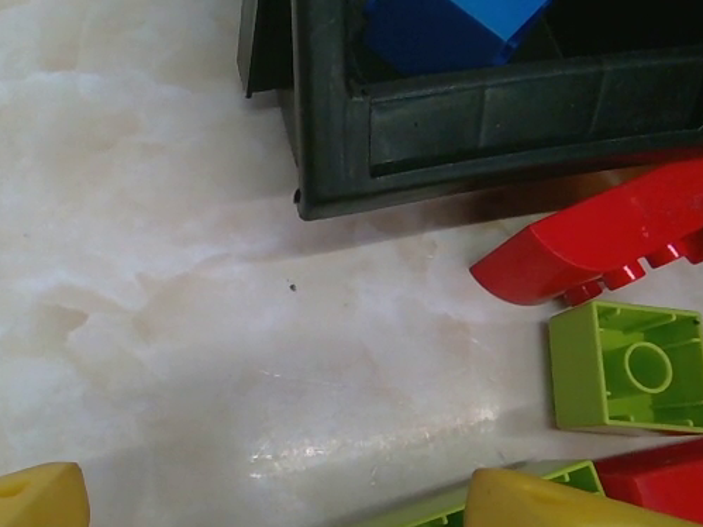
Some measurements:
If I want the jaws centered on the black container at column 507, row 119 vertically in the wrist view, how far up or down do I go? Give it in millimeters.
Up by 52 millimetres.
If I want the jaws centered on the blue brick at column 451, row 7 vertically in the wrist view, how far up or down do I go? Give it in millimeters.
Up by 76 millimetres.
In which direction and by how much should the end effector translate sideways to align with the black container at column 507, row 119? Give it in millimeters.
Right by 53 millimetres.
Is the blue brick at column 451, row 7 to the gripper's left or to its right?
Right.
